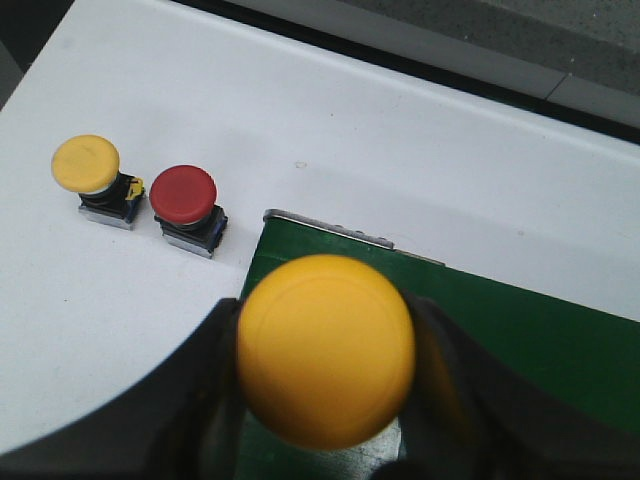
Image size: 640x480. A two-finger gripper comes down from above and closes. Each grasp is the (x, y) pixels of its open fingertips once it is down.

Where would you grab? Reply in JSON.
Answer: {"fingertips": [[56, 210], [142, 160]]}

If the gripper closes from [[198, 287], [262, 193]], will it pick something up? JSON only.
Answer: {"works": false, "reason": "slips"}

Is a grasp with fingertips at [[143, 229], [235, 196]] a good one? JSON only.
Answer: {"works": true}

